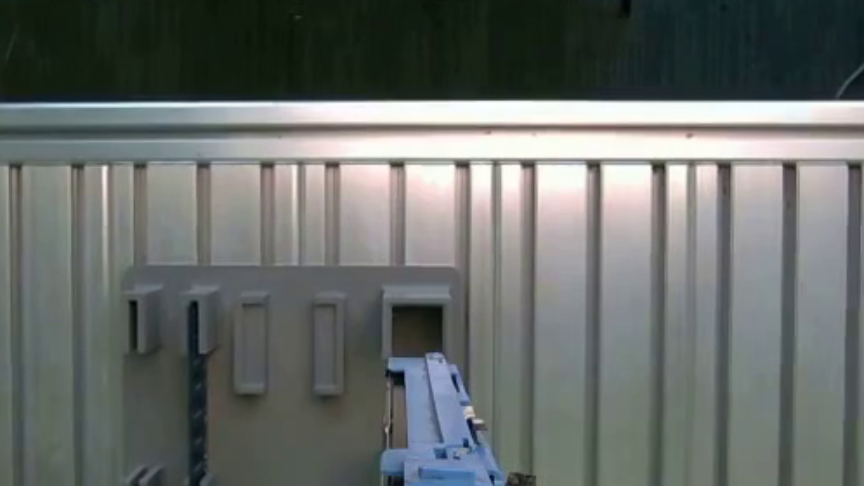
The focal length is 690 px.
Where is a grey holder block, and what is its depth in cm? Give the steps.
Pixel: (252, 304)
Edge pixels: (249, 395), (253, 292)
Size in pixels = √((253 - 249)² + (395 - 292)²) = 103 px
Physical size ≈ 6.0 cm
Distance from the camera = focal length · physical size / size in pixels = 690 · 6.0 / 103 = 40.2 cm
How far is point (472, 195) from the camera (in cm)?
41.7
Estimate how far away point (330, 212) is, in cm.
41.9
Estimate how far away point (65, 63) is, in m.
1.253
